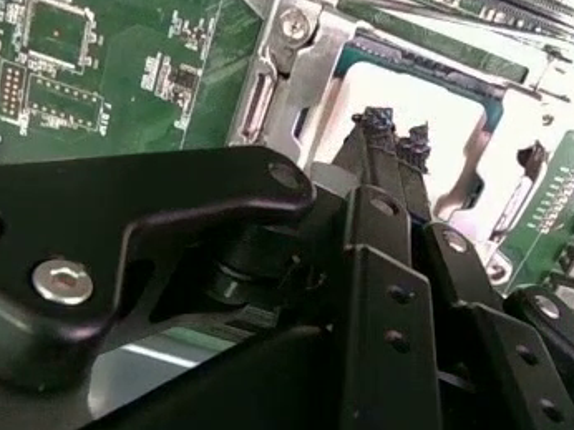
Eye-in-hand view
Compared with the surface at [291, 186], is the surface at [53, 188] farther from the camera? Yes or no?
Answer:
No
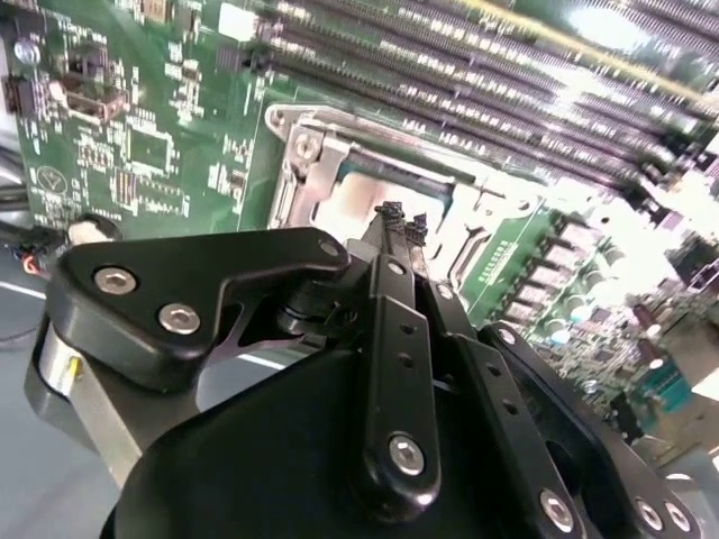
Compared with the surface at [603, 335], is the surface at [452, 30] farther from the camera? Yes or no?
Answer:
No
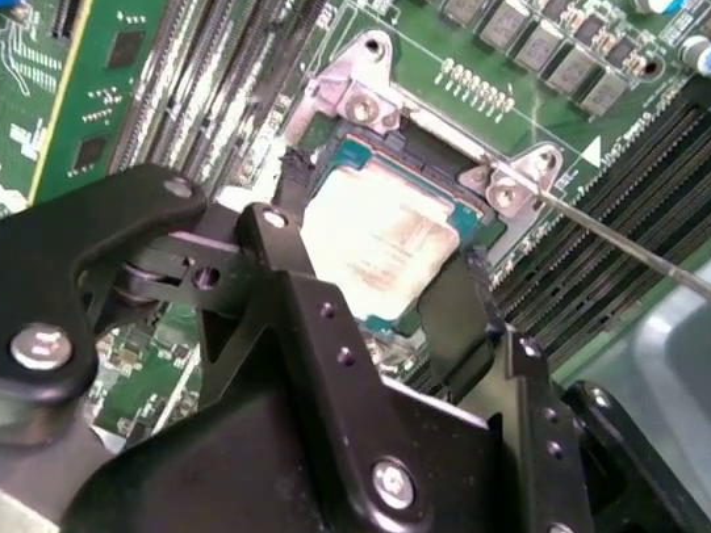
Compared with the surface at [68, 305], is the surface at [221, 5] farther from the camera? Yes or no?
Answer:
Yes
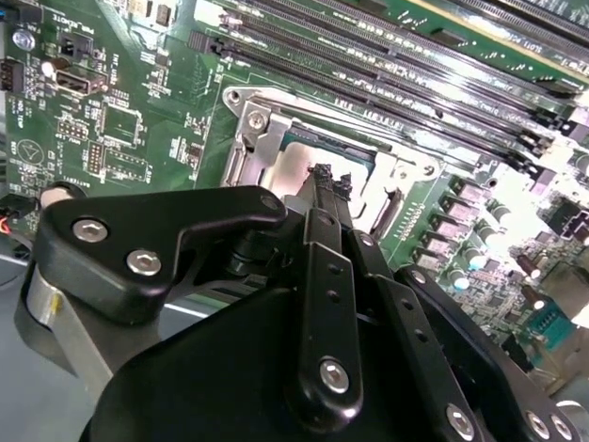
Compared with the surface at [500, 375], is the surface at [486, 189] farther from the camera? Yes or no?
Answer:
Yes
